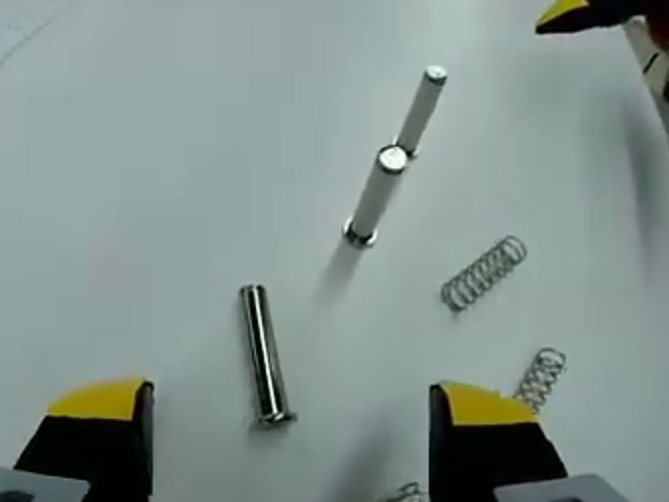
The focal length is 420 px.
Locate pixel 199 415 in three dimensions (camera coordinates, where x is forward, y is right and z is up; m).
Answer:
(0.152, -0.052, -0.067)

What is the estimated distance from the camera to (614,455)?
16.7 centimetres

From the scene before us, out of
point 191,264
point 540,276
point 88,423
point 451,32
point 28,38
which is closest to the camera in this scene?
point 88,423

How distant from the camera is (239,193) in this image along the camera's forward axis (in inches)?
8.01

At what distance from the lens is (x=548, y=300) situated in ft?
0.672

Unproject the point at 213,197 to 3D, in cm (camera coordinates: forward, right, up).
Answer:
(20.0, -6.0, 2.6)

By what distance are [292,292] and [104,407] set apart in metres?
0.106

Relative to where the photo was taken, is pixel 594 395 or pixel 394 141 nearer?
pixel 594 395

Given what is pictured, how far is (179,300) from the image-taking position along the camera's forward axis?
0.567 feet

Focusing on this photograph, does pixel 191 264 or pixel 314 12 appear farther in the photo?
pixel 314 12

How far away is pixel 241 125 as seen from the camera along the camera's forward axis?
0.225 metres

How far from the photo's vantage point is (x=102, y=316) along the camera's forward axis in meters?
0.162

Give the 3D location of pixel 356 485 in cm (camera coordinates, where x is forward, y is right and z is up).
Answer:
(15.0, 1.0, -9.4)

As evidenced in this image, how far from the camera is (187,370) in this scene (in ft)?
0.524

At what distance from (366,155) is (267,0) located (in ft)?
0.584

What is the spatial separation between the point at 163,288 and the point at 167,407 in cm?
5.3

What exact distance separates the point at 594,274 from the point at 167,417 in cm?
23.6

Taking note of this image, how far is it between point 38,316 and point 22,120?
13.6 centimetres

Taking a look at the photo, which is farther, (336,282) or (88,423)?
(336,282)

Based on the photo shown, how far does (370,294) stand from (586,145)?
0.723 feet

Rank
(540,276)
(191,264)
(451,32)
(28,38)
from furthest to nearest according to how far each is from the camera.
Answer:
(451,32)
(28,38)
(540,276)
(191,264)

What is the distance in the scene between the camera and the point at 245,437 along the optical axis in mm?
152

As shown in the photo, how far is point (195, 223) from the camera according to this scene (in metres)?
0.191
